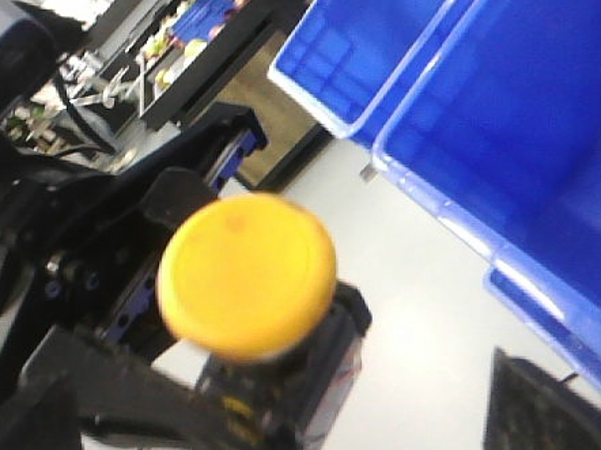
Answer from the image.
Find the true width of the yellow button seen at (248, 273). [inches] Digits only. 1.5
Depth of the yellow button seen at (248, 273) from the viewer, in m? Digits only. 0.140
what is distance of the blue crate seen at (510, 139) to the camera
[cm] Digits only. 55.0
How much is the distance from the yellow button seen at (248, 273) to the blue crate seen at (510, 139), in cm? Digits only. 46.5
